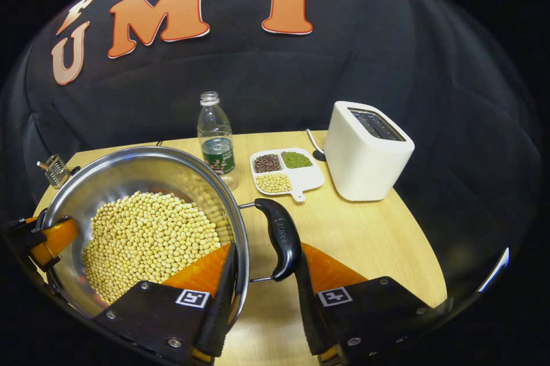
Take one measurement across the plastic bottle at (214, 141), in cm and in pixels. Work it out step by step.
Real size ≈ 5.0 cm
Edge pixels: (200, 143), (231, 139)
Size in the image = √((231 − 200)² + (143 − 139)²) = 31 px
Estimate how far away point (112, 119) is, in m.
0.498
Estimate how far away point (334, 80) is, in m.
0.523
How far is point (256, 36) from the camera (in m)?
0.404
